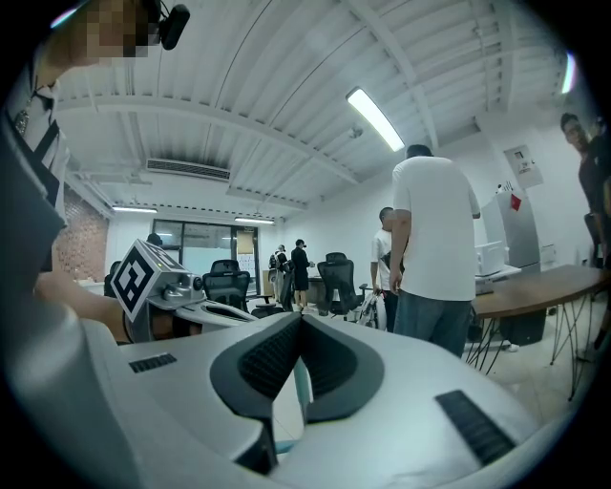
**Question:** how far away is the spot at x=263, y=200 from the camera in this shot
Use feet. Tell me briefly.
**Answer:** Looking through the camera, the spot at x=263, y=200 is about 11 feet away.

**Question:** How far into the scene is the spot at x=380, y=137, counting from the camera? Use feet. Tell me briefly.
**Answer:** Looking through the camera, the spot at x=380, y=137 is about 6 feet away.

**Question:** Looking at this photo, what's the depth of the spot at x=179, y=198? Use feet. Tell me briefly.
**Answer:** Measured from the camera, the spot at x=179, y=198 is 10 feet away.

